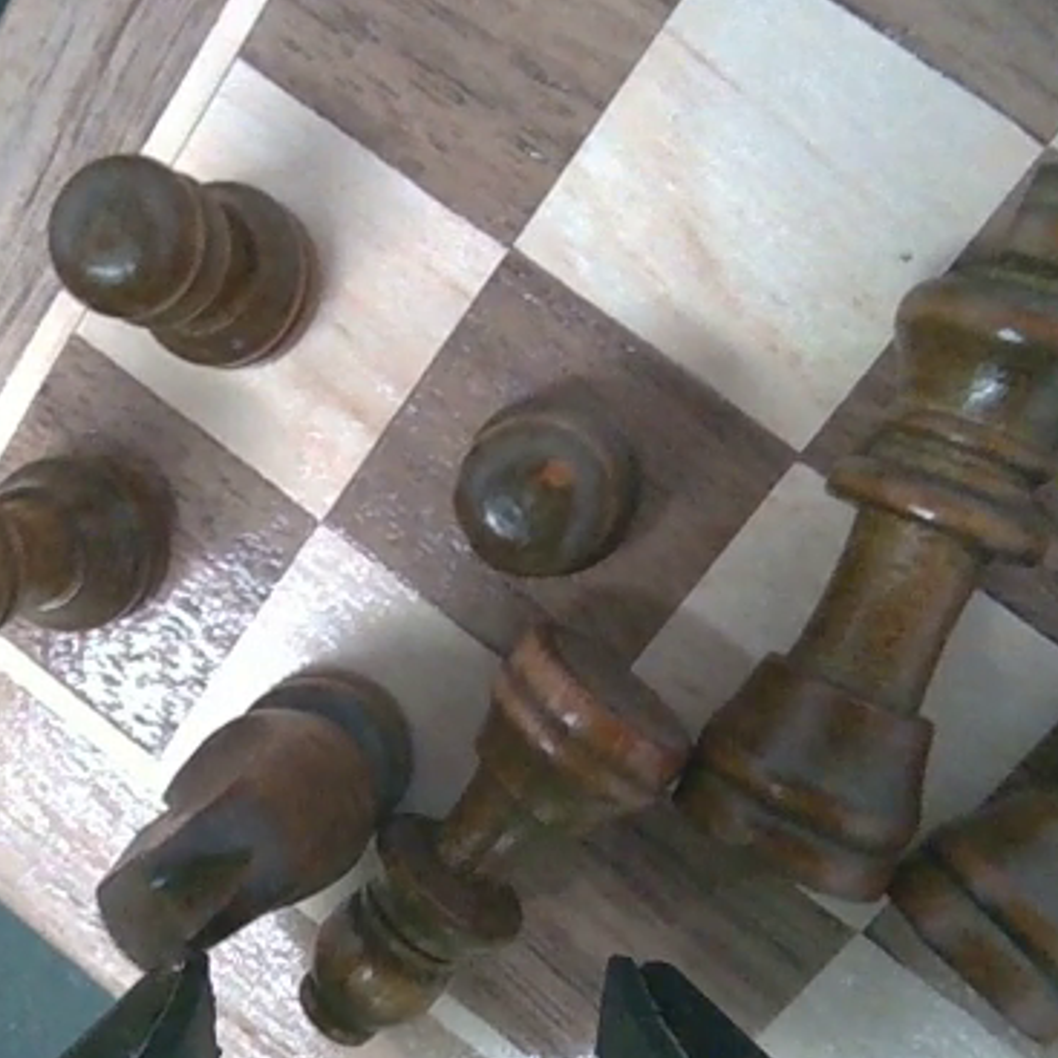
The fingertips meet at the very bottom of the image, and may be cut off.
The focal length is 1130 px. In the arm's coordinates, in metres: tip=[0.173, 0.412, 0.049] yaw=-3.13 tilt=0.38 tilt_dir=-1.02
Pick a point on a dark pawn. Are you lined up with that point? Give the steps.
Dark pawn: at (171, 255)
Where the gripper would land: (417, 1001)
Gap right in the picture ≈ -0.014 m
Gap up in the picture ≈ 0.061 m
Picture right, in the arm's axes = (cos(yaw), sin(yaw)) = (cos(-3.13), sin(-3.13)) = (-1.000, -0.012)
Picture up, in the arm's axes = (-sin(yaw), cos(yaw)) = (0.012, -1.000)
Move = gap right * picture right + gap up * picture up = -0.014 * (-1.000, -0.012) + 0.061 * (0.012, -1.000) = (0.015, -0.061) m
Goal = tip + move = (0.173, 0.412) + (0.015, -0.061) = (0.188, 0.351) m
Length of the move = sqrt(0.015^2 + (-0.061)^2) = 0.063 m
Lined up (within 0.02 m)? 0.063 >= 0.02, so no
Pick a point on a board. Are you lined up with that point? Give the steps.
Board: at (652, 174)
Where the gripper would land: (417, 1001)
Gap right in the picture ≈ 0.019 m
Gap up in the picture ≈ 0.071 m
Picture right, in the arm's axes = (cos(yaw), sin(yaw)) = (cos(-3.13), sin(-3.13)) = (-1.000, -0.012)
Picture up, in the arm's axes = (-sin(yaw), cos(yaw)) = (0.012, -1.000)
Move = gap right * picture right + gap up * picture up = 0.019 * (-1.000, -0.012) + 0.071 * (0.012, -1.000) = (-0.018, -0.071) m
Goal = tip + move = (0.173, 0.412) + (-0.018, -0.071) = (0.155, 0.341) m
Length of the move = sqrt((-0.018)^2 + (-0.071)^2) = 0.073 m
Lined up (within 0.02 m)? 0.073 >= 0.02, so no
